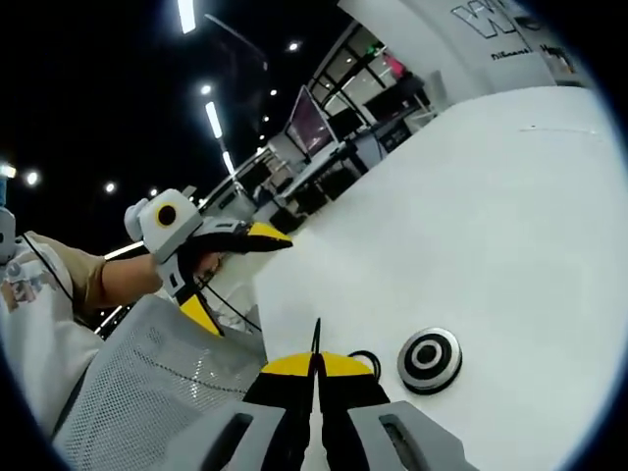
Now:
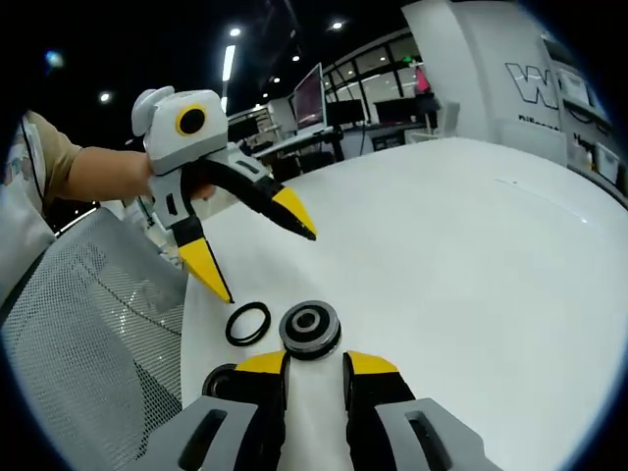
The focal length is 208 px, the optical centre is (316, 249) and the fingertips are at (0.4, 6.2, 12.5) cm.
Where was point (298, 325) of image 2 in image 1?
[419, 361]
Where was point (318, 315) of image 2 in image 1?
[437, 346]
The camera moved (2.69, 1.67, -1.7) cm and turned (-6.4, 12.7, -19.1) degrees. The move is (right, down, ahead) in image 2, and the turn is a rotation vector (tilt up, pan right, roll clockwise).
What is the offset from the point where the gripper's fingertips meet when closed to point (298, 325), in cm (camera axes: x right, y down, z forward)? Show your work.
Same point in image 1: (419, 361)
Lens distortion: too large to triangulate
Estimated depth ≈ 13.3 cm
Right of the camera ≈ -1.2 cm
Down from the camera ≈ 5.1 cm
From the fingertips = (right, down, depth) - fingertips = (-1.2, 5.1, 13.3) - (0.4, 6.2, 12.5) = (-1.6, -1.1, 0.8) cm
Between the fingers? maybe
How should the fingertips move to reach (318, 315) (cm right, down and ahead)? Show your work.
Same point in image 1: (437, 346)
Lens distortion: too large to triangulate
Estimated depth ≈ 13.5 cm
Right of the camera ≈ 0.1 cm
Down from the camera ≈ 4.5 cm
From the fingertips = (right, down, depth) - fingertips = (0.1, 4.5, 13.5) - (0.4, 6.2, 12.5) = (-0.3, -1.7, 1.0) cm
Between the fingers? maybe
